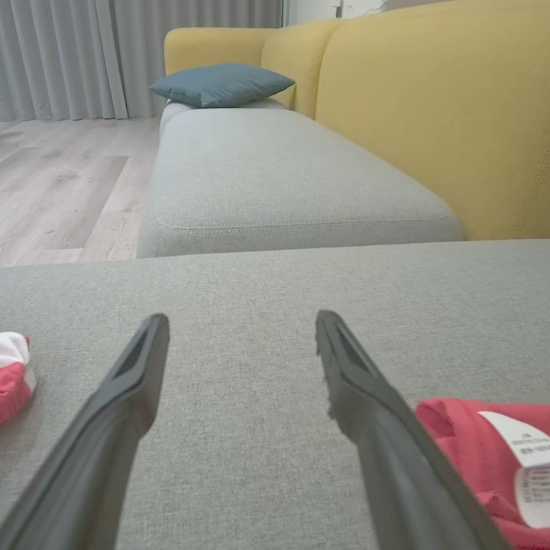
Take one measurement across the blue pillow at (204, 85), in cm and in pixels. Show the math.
Physical size ≈ 65.2 cm
Edge pixels: (150, 88), (293, 81)
Size in the image = √((293 - 150)² + (88 - 81)²) = 143 px
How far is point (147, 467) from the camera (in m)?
0.201
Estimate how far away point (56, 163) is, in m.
2.089
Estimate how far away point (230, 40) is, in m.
2.434
